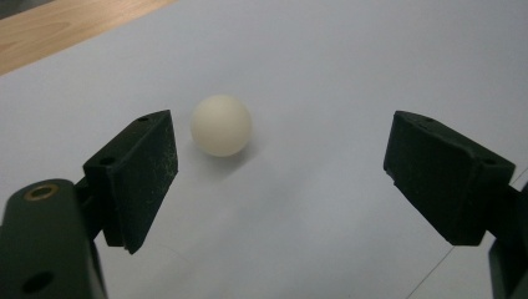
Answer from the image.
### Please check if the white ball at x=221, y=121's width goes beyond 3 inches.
No

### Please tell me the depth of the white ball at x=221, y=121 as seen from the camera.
Roughly 0.163 meters from the viewpoint.

